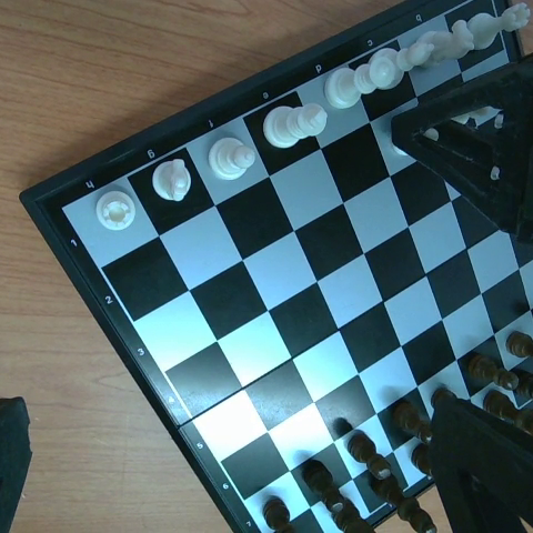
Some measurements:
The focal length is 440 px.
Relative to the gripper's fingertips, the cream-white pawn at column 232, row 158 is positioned 0.001 m right, 0.035 m up and 0.122 m forward.
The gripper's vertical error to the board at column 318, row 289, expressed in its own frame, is 0.039 m down.
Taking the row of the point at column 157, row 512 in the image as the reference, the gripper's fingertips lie above it.
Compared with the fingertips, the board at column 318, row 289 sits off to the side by 0.048 m right.
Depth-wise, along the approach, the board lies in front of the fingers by 0.140 m.
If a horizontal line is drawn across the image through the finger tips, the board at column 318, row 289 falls above it.
